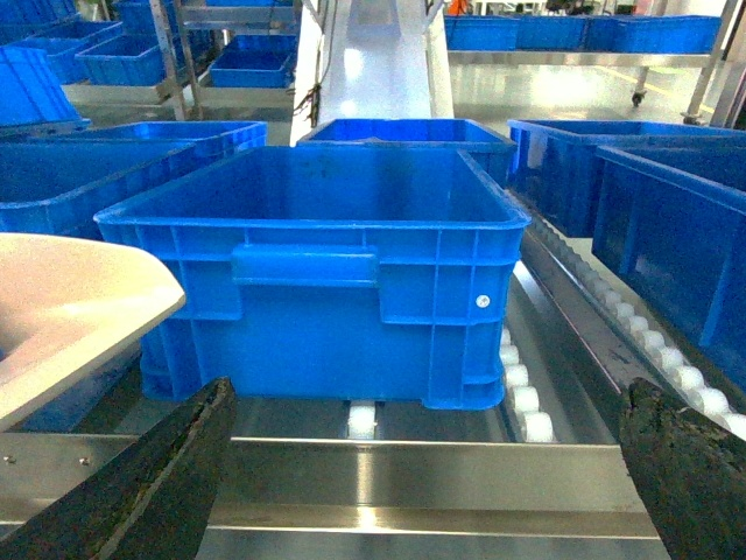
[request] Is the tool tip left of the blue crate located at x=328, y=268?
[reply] No
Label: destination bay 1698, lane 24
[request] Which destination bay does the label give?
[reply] Bay 1698
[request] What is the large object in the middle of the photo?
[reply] It is an empty-looking blue plastic crate.
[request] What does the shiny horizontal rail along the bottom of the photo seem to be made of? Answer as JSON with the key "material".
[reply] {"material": "metal"}
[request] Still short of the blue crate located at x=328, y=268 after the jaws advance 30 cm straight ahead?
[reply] No
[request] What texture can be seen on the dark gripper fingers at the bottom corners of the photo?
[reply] They have a ridged, layered texture of fine lines.
